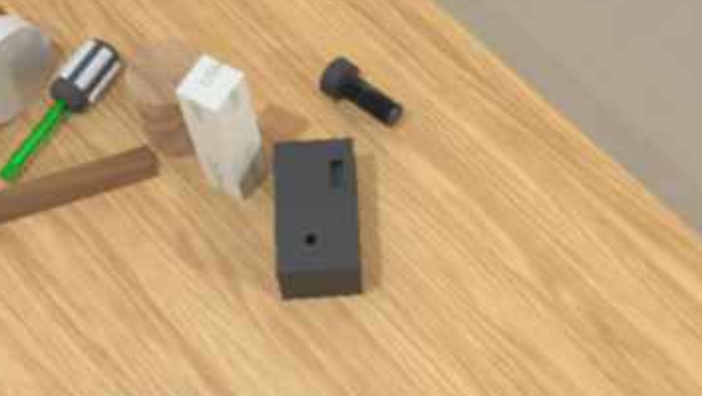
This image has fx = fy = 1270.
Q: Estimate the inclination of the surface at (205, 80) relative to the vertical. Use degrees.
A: 90
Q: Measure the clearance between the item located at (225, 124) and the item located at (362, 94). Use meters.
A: 0.055
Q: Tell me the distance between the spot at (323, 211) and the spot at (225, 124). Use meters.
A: 0.071
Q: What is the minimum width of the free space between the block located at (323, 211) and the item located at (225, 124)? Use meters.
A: 0.008
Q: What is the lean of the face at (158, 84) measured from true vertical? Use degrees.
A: 90
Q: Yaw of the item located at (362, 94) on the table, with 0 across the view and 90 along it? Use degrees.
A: 40
